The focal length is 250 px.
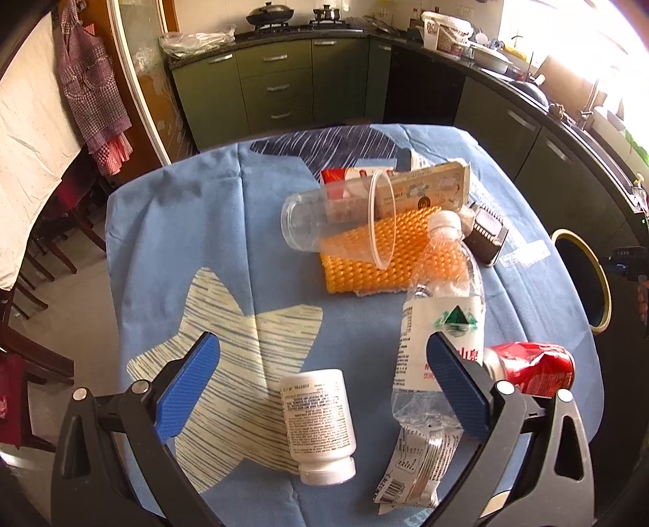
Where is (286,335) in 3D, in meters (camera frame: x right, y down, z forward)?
(-0.031, 0.061, 0.210)

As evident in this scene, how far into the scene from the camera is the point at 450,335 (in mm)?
144

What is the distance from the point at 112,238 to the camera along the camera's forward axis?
11.24 inches

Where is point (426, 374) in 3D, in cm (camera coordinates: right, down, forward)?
(6.7, 7.1, 14.1)

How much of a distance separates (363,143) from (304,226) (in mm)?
220

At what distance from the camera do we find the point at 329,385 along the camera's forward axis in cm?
14.9

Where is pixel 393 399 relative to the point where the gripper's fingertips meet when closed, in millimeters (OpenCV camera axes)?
(51, 61, 25)

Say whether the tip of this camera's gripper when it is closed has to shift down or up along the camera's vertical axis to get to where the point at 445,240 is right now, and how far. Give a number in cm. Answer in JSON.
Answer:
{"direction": "up", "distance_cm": 5.5}

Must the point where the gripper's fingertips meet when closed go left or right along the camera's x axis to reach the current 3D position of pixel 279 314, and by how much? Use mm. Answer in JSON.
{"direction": "left", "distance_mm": 39}

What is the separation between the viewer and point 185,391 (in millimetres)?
74

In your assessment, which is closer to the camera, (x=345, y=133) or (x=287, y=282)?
(x=287, y=282)

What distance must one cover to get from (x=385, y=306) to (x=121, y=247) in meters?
0.363

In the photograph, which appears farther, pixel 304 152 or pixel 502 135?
pixel 502 135

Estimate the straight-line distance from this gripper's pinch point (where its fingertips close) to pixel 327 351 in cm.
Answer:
8.2

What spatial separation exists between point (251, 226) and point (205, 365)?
0.660 ft

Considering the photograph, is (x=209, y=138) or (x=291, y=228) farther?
(x=209, y=138)

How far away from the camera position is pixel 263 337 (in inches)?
8.22

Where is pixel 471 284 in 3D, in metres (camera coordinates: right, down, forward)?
(0.108, 0.014, 0.158)

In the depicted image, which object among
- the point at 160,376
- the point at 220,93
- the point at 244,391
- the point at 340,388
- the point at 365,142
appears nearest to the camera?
the point at 160,376

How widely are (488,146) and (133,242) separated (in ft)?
3.677

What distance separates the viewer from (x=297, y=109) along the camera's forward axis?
1479 millimetres

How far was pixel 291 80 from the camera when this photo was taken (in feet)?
4.188

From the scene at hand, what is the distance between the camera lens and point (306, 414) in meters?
0.137

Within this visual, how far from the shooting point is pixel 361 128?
1.128 ft

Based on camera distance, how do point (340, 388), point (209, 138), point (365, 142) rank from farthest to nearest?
1. point (209, 138)
2. point (365, 142)
3. point (340, 388)

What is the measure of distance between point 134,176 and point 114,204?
976 mm

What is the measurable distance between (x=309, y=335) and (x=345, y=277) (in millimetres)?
60
